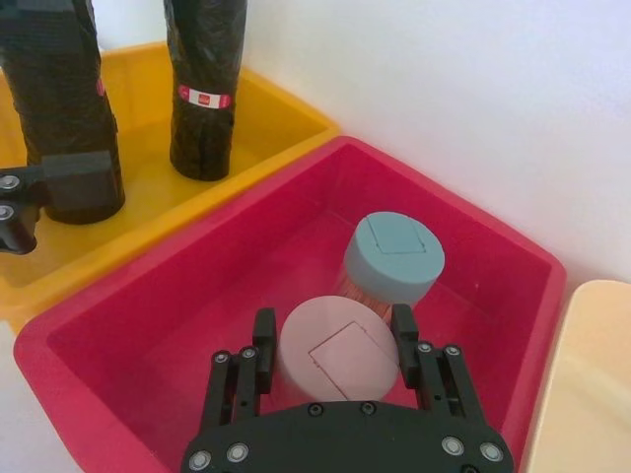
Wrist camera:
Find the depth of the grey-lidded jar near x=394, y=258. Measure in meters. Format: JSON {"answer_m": 0.185}
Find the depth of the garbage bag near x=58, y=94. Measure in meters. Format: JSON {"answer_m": 0.190}
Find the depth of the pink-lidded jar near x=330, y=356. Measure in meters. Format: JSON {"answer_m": 0.136}
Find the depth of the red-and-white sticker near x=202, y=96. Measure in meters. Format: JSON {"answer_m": 0.253}
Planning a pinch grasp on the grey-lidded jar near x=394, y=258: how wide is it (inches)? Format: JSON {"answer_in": 1.7}
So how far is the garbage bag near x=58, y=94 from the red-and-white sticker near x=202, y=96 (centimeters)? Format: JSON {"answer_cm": 8.5}
